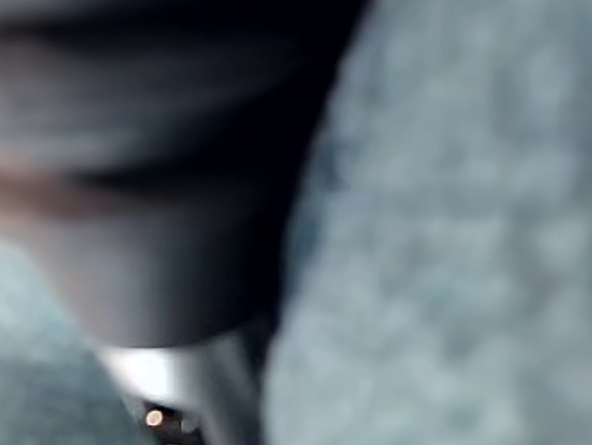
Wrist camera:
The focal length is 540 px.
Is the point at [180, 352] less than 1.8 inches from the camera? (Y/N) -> N
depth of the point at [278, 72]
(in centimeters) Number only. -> 5.4
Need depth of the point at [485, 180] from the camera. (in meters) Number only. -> 0.041
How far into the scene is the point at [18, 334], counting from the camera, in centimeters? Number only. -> 9.3
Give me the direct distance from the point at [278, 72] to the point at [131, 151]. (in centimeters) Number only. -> 1.6
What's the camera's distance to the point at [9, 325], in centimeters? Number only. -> 9.3
